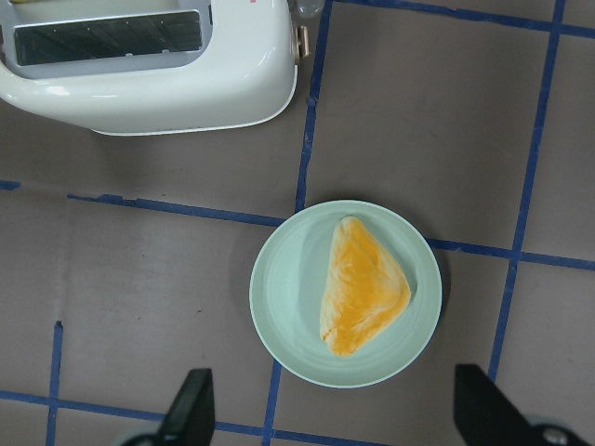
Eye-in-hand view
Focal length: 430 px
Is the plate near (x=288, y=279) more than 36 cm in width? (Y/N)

N

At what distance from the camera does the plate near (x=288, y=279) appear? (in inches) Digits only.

18.3

